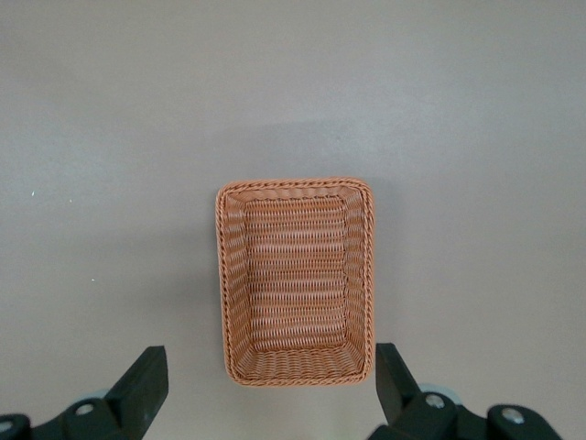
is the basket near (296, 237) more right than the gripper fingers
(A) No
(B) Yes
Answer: B
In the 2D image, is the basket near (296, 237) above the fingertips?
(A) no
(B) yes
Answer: B
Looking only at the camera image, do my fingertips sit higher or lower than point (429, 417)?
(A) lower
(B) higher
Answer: B
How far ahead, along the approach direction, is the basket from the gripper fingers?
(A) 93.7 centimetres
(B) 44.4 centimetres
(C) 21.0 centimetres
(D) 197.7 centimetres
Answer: B
